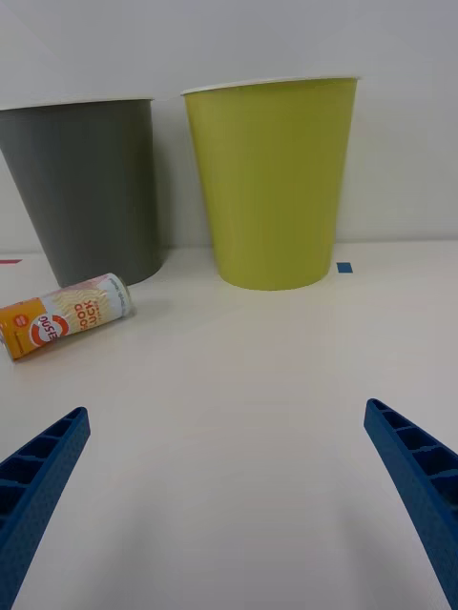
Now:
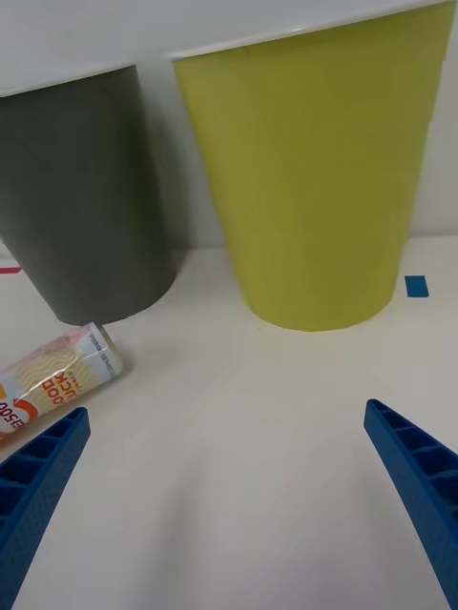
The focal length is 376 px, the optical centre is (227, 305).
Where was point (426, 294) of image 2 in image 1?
[351, 272]
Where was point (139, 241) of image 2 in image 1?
[142, 225]
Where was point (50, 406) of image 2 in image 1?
[76, 327]
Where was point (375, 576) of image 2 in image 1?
[319, 392]
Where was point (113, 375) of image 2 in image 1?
[123, 312]
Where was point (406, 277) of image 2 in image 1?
[337, 263]
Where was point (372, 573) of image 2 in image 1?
[318, 391]
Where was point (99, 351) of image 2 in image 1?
[117, 289]
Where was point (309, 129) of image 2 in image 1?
[275, 139]
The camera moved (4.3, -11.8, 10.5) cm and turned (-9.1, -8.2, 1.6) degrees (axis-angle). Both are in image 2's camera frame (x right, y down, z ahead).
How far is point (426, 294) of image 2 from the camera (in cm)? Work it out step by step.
Match in image 1: (351, 272)
Lens distortion: small
Without the rotation = (351, 272) rotated by (9.1, 8.2, -1.6) degrees = (417, 202)
Parallax in y = 202 − 294 = -92 px
Pixels from centre = 202 − 305 = -103 px
Depth = (focal length × move down − pixels from centre × move ahead) ÷ parallax = (376 × (-11.8) − (-103) × 10.5) ÷ (-92) = (-4436.8 − (-1081.5)) ÷ (-92) = -3355.3 ÷ (-92) = 36.5 cm
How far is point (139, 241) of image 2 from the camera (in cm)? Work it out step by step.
Match in image 1: (142, 225)
Lens distortion: small
Without the rotation = (142, 225) rotated by (9.1, 8.2, -1.6) degrees = (192, 164)
Parallax in y = 164 − 241 = -77 px
Pixels from centre = 164 − 305 = -141 px
Depth = (focal length × move down − pixels from centre × move ahead) ÷ parallax = (376 × (-11.8) − (-141) × 10.5) ÷ (-77) = (-4436.8 − (-1480.5)) ÷ (-77) = -2956.3 ÷ (-77) = 38.4 cm
